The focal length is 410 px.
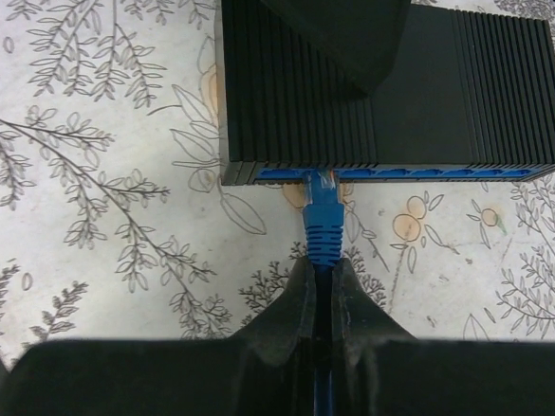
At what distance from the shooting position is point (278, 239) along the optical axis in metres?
0.153

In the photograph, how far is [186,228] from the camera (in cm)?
14.8

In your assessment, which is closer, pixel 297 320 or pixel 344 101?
pixel 297 320

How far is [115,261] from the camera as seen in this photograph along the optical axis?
0.142 meters

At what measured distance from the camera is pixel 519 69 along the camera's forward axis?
156 mm

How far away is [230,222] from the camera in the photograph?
5.95 inches

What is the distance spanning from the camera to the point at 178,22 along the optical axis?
0.163 metres

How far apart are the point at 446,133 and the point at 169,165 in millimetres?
100

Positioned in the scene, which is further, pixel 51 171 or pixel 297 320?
pixel 51 171

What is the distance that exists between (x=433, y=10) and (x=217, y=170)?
0.103 metres

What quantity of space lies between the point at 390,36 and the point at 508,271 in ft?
0.375

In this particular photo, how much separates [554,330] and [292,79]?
6.12 inches

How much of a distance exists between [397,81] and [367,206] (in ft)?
0.159

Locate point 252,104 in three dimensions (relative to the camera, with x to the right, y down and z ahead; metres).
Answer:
(-0.007, -0.033, 0.132)

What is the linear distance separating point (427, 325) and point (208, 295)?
8.6 centimetres

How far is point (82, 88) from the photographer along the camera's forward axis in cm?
15.1

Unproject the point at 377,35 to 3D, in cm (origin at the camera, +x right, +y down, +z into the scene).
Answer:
(3.0, -5.1, 11.9)

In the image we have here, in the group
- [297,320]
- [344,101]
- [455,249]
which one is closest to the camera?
[297,320]

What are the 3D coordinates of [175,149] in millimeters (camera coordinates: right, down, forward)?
(-36, -21, 153)

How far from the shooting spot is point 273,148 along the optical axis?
0.130 m

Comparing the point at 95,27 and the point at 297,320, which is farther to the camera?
the point at 95,27

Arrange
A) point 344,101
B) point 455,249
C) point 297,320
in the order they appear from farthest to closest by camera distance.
point 455,249 > point 344,101 > point 297,320

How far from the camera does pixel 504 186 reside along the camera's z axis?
177 millimetres
